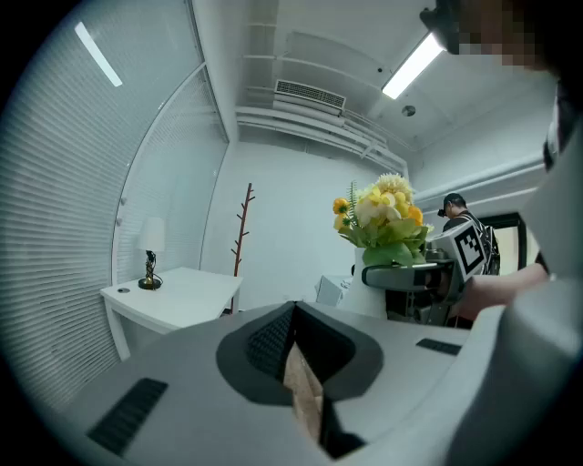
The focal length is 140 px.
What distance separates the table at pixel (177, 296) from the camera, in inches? 22.3 inches
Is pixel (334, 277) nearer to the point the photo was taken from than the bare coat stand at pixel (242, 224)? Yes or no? no
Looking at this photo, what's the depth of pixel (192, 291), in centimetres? 68.1 centimetres
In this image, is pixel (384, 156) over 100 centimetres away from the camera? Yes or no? yes
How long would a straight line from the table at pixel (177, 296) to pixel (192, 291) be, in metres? 0.116 metres
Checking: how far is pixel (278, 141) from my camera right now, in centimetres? 206.5 centimetres
